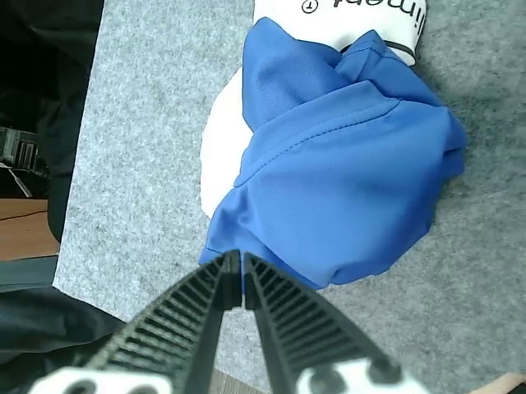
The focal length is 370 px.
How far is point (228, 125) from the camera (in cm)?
24.3
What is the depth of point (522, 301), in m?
0.238
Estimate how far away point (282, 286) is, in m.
0.110
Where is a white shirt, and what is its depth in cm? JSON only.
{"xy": [220, 157], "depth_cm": 24.6}
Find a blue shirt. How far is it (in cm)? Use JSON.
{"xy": [345, 163], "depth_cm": 17.7}
